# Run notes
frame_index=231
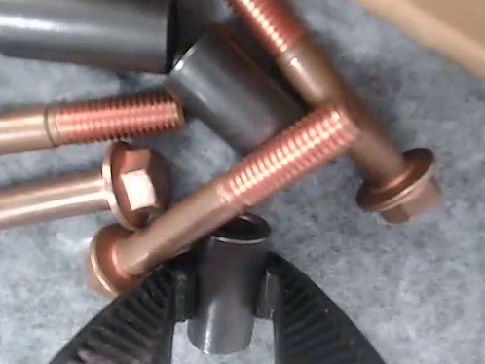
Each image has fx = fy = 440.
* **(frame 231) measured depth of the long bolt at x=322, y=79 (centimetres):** 10.3
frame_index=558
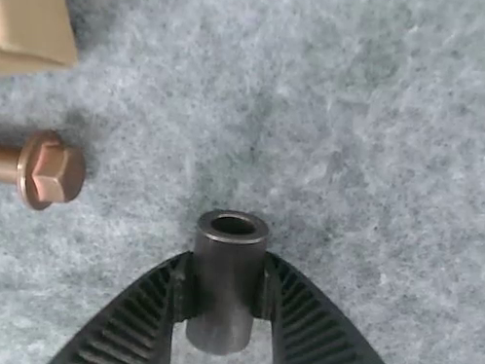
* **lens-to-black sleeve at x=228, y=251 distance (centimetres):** 10.8
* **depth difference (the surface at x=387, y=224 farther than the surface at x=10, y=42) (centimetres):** 4.6
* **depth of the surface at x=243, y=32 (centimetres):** 12.2
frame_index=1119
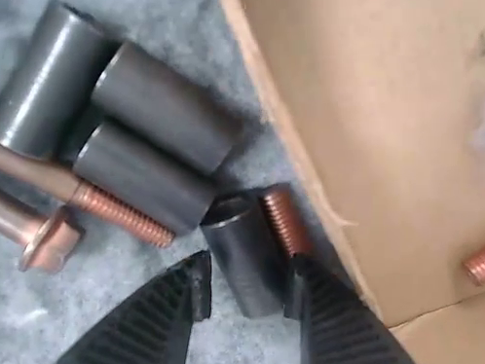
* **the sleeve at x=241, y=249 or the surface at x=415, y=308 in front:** sleeve at x=241, y=249
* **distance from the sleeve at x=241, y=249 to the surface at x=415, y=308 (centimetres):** 7.5
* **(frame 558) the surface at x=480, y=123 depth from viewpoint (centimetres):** 12.7
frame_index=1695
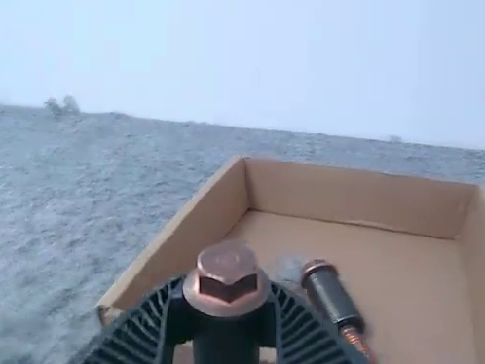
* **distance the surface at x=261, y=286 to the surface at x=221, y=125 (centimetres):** 33.3
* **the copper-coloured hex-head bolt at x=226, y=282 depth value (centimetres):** 9.9
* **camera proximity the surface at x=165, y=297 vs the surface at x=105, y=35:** surface at x=165, y=297
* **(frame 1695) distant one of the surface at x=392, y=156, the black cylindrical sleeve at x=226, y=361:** surface at x=392, y=156
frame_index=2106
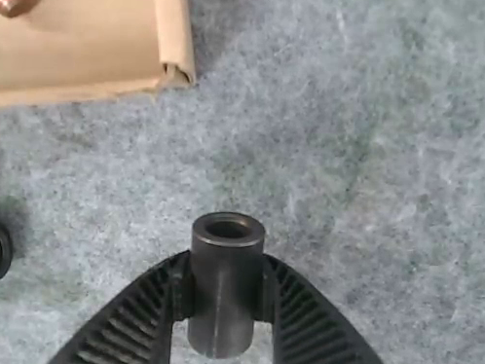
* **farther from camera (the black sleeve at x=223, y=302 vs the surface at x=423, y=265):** surface at x=423, y=265
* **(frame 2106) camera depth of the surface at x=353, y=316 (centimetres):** 15.0
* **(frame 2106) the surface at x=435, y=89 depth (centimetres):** 13.7
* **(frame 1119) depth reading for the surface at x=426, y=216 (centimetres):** 15.2
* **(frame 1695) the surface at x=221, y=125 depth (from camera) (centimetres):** 42.8
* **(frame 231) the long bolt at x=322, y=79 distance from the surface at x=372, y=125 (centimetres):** 1.6
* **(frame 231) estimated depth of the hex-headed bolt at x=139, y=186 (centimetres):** 10.8
